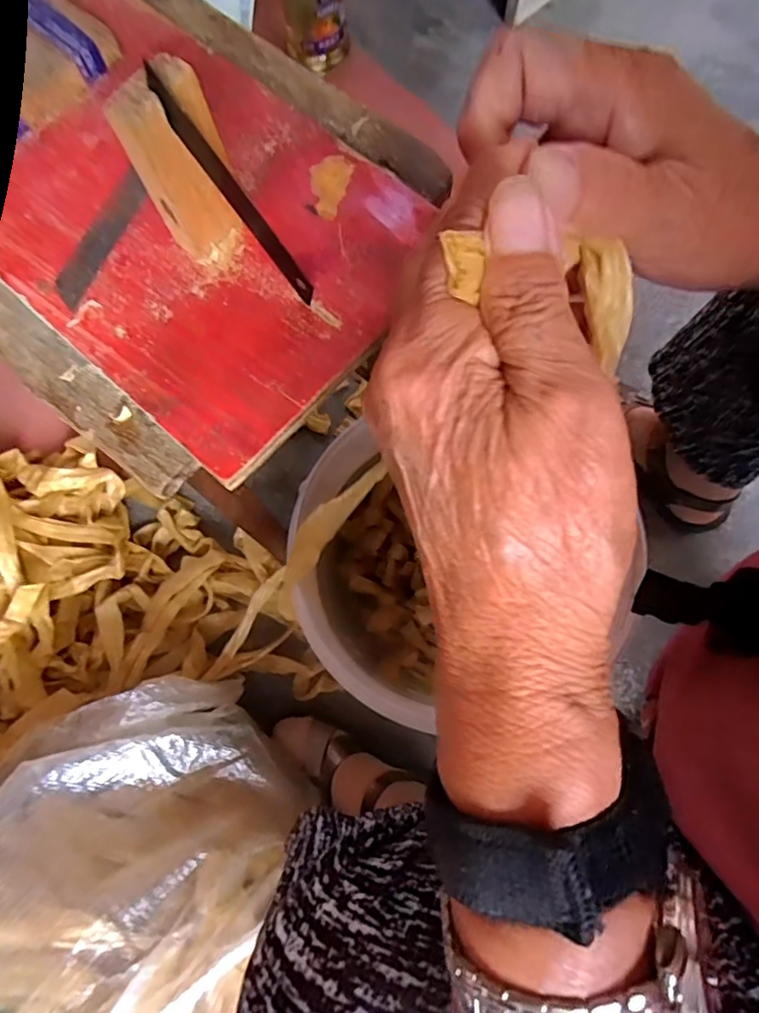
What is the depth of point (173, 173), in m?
0.233
